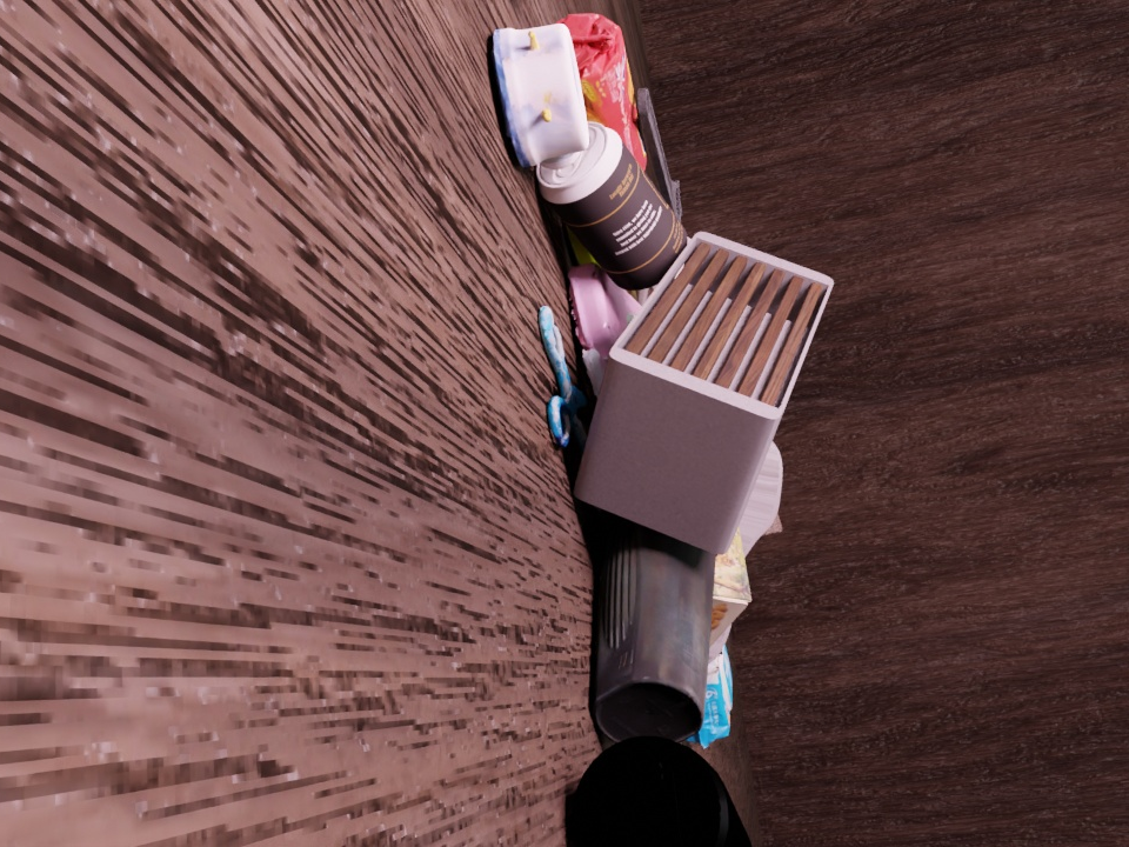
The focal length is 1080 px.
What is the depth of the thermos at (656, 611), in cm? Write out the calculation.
Edge pixels: (616, 516), (621, 742)
Physical span parallel to the image plane ≈ 15.9 cm
Span in pixels = √((621 - 616)² + (742 - 516)²) = 226 px
Depth = focal length · physical span / span in pixels = 1080 · 15.9 / 226 = 76.0 cm
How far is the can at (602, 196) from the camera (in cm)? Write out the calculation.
Edge pixels: (550, 159), (655, 284)
Physical span parallel to the image plane ≈ 12.5 cm
Span in pixels = √((655 - 550)² + (284 - 159)²) = 163 px
Depth = focal length · physical span / span in pixels = 1080 · 12.5 / 163 = 82.8 cm
